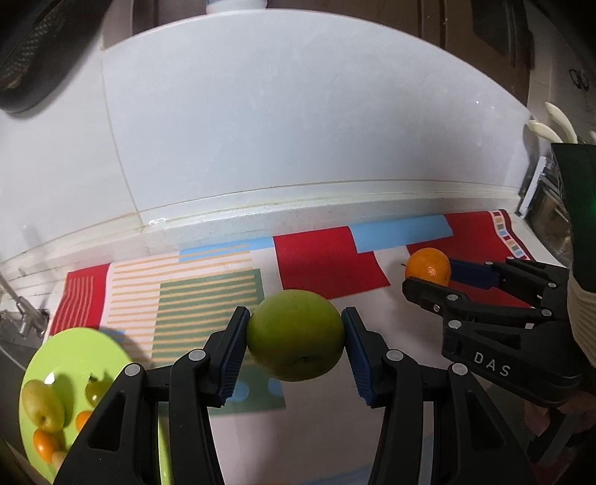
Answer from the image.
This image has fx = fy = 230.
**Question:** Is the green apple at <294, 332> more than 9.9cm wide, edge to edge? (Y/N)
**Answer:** N

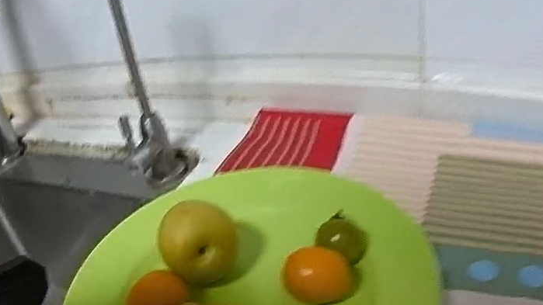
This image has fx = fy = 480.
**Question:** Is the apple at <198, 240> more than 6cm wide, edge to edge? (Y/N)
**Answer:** N

